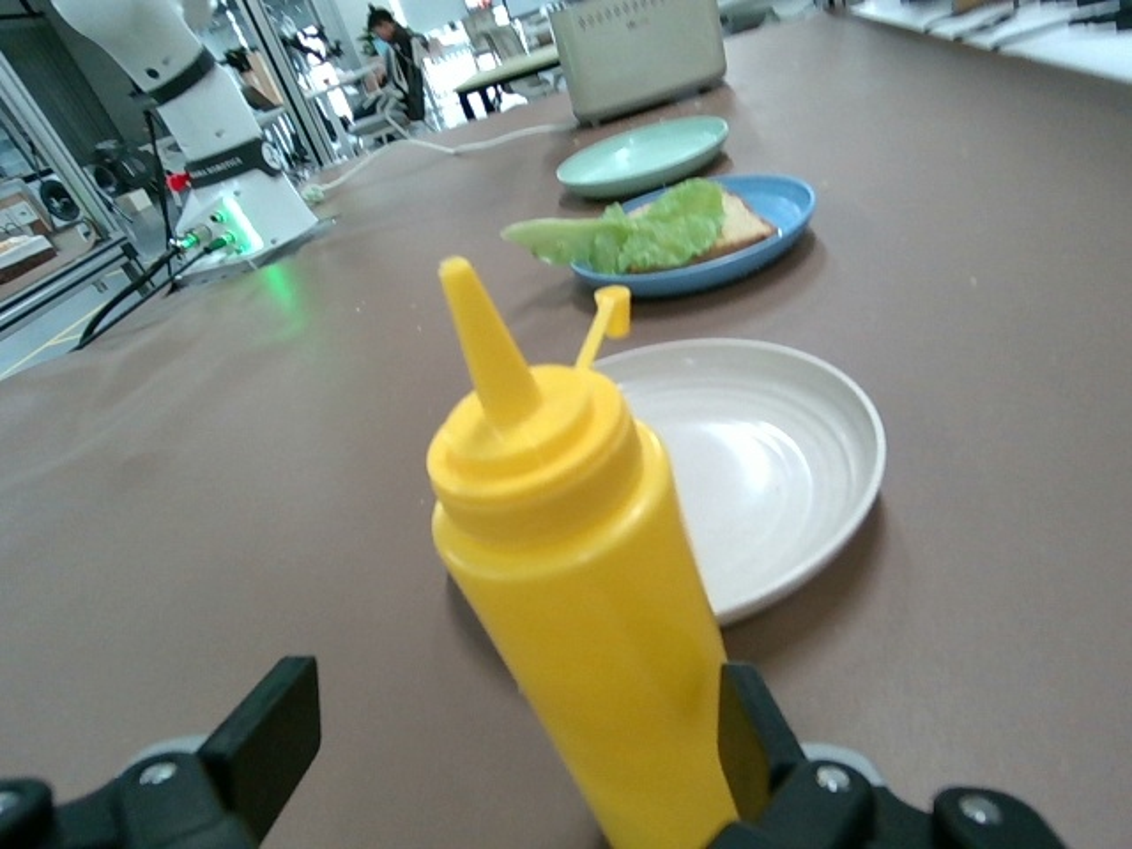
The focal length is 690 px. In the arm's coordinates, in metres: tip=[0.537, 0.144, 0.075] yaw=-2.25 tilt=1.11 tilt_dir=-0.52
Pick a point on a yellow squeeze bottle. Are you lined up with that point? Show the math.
Yellow squeeze bottle: at (559, 538)
Spot straight below the gripper: (615, 831)
Gap right in the picture: about 0.028 m, ignoring height (the point only appears left of the landing spot because of the viewpoint)
Gap up in the picture: about -0.020 m, ignoring height (the point only appears above the landing spot because of the viewpoint)
Picture right, in the arm's axes = (cos(yaw), sin(yaw)) = (cos(-2.25), sin(-2.25)) = (-0.628, -0.778)
Picture up, in the arm's axes = (-sin(yaw), cos(yaw)) = (0.778, -0.628)
Move = gap right * picture right + gap up * picture up = 0.028 * (-0.628, -0.778) + (-0.020) * (0.778, -0.628) = (-0.033, -0.009) m
New position = tip + move = (0.537, 0.144) + (-0.033, -0.009) = (0.504, 0.135) m
Distance to move = sqrt((-0.033)^2 + (-0.009)^2) = 0.034 m
Lined up (within 0.02 m)? 0.034 >= 0.02, so no
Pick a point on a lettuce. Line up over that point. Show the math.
Lettuce: at (674, 230)
Spot straight below the gripper: (615, 831)
Gap right in the picture: about 0.081 m
Gap up in the picture: about 0.403 m
Picture right, in the arm's axes = (cos(yaw), sin(yaw)) = (cos(-2.25), sin(-2.25)) = (-0.628, -0.778)
Picture up, in the arm's axes = (-sin(yaw), cos(yaw)) = (0.778, -0.628)
Move = gap right * picture right + gap up * picture up = 0.081 * (-0.628, -0.778) + 0.403 * (0.778, -0.628) = (0.263, -0.316) m
New position = tip + move = (0.537, 0.144) + (0.263, -0.316) = (0.800, -0.172) m
Distance to move = sqrt(0.263^2 + (-0.316)^2) = 0.411 m
Lined up already (within 0.02 m)? 0.411 >= 0.02, so no
